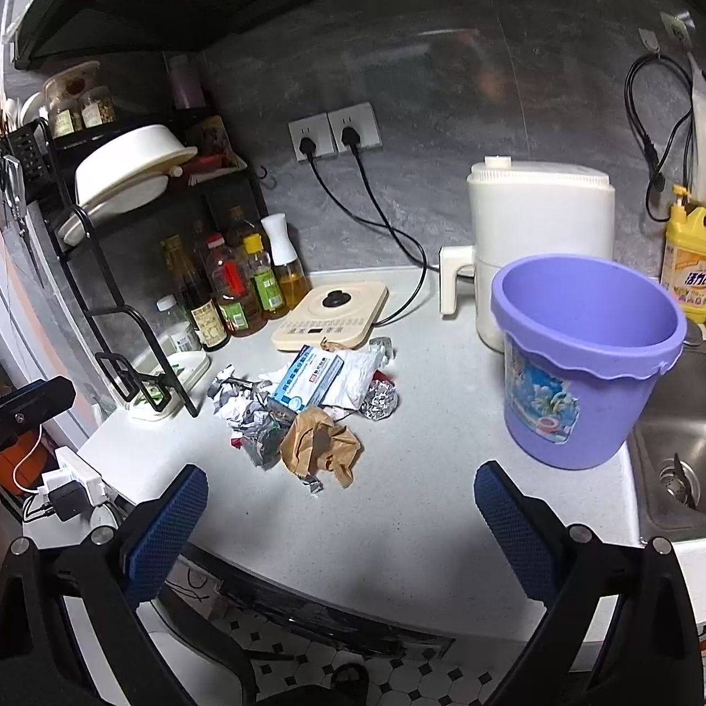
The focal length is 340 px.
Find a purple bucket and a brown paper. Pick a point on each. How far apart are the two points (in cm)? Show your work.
Purple bucket: at (591, 332), depth ≈ 31.3 cm
Brown paper: at (316, 443), depth ≈ 35.0 cm
Difference in the image plane ≈ 34.0 cm
Depth difference = 35.0 - 31.3 = 3.7 cm
Straight-line distance = sqrt(difference in the image plane^2 + depth difference^2) = sqrt(34.0^2 + 3.7^2) = 34.2 cm
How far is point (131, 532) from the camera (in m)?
0.069
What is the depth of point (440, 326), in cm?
54.8
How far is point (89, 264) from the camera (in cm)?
47.6
